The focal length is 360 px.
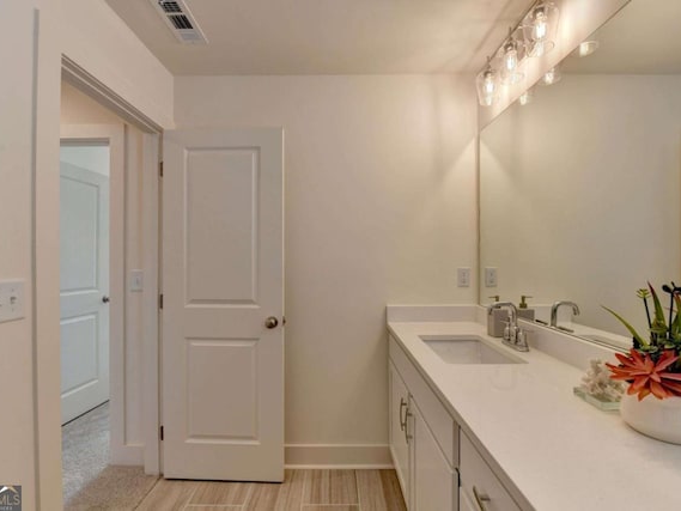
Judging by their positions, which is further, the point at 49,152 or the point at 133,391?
the point at 133,391

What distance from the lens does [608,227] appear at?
1.22m

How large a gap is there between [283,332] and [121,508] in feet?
3.84

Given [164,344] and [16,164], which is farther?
[164,344]

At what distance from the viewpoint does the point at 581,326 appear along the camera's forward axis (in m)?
1.36

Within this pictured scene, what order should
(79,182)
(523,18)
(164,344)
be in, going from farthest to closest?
(79,182) → (164,344) → (523,18)

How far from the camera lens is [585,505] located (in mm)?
609

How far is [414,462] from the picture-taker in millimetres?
1480

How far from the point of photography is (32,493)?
1.11 metres

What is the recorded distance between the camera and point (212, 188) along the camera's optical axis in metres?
1.96

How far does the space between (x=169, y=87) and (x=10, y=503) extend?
79.2 inches

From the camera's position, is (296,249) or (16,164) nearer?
(16,164)

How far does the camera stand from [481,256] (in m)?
2.15

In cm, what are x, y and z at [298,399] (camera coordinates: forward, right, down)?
(214, -25, 86)

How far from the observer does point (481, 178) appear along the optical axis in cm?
214

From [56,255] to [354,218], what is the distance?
1443mm

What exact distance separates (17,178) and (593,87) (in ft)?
6.27

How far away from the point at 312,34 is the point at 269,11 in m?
0.24

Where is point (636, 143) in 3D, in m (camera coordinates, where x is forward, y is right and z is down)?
(1.11, 0.89, -0.34)

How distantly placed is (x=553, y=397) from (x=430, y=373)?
1.18 feet

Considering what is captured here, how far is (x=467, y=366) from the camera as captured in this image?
4.36 ft

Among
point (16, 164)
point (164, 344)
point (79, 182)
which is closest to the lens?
point (16, 164)

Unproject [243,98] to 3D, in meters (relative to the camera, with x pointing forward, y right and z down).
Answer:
(2.13, -0.59, -0.94)
